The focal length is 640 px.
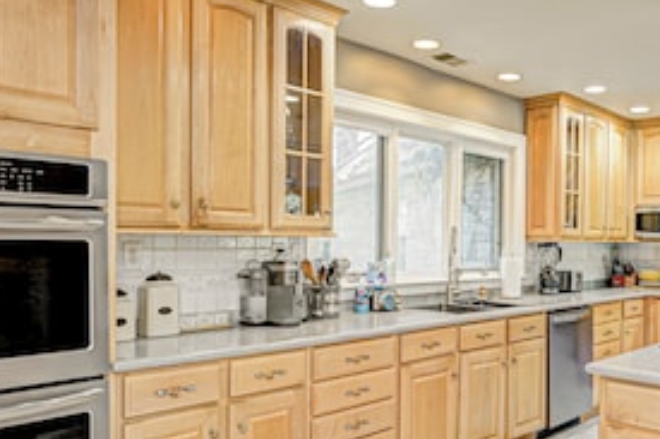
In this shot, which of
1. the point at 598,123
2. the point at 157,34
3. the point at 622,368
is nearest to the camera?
the point at 622,368

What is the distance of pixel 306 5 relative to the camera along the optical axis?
3.13 metres

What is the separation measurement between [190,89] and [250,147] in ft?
1.09

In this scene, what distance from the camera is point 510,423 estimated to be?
365 centimetres

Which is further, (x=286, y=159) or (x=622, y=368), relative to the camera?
(x=286, y=159)

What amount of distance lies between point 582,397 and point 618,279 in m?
1.79

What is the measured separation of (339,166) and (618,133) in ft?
9.34

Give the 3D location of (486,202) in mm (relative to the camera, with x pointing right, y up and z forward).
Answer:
(1208, 125, 4764)

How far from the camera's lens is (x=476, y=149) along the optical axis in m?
4.62

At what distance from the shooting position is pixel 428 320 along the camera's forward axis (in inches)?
129

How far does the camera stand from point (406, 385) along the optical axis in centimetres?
312

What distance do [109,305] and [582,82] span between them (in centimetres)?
343

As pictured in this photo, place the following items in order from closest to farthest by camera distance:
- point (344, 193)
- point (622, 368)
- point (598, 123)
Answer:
point (622, 368), point (344, 193), point (598, 123)

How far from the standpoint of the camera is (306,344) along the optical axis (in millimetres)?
2743

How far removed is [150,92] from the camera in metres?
2.68

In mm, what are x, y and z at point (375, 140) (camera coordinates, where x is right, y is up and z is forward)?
(316, 483, 4034)

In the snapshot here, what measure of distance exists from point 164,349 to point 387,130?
206 cm

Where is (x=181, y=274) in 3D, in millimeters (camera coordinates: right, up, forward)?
(-637, -261, 3135)

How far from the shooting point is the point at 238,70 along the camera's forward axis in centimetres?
292

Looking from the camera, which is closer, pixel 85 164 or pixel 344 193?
pixel 85 164

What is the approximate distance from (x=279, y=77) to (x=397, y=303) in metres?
1.55

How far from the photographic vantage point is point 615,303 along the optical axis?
4578mm
